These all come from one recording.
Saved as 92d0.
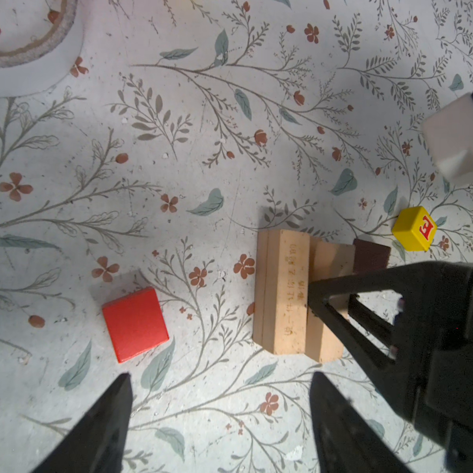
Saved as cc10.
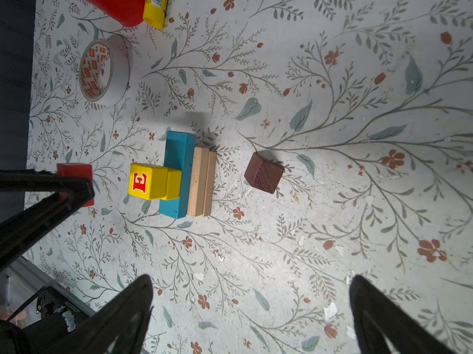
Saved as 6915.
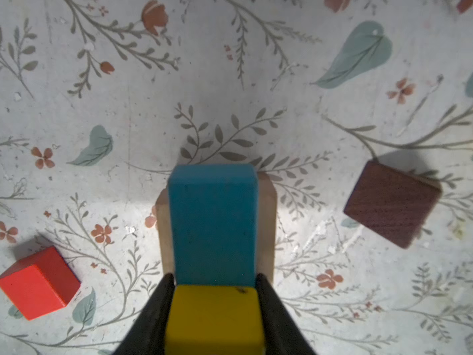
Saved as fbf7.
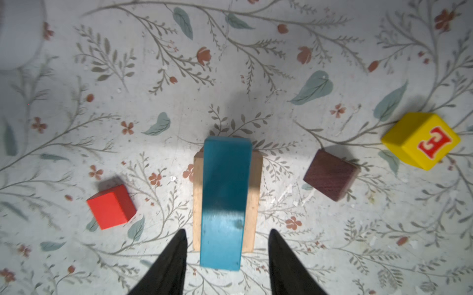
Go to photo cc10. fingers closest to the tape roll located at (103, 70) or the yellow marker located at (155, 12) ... The yellow marker
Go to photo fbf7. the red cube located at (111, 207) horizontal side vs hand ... Left
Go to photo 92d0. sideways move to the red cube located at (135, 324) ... Left: 4.6 cm
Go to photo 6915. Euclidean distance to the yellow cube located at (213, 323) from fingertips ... 2.6 cm
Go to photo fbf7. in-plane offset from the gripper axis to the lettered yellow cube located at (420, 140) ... Right: 13.7 cm, up: 3.7 cm
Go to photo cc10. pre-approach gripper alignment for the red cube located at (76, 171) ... Left: 13.0 cm, up: 2.1 cm
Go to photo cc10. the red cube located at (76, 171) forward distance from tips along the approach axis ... 7.5 cm
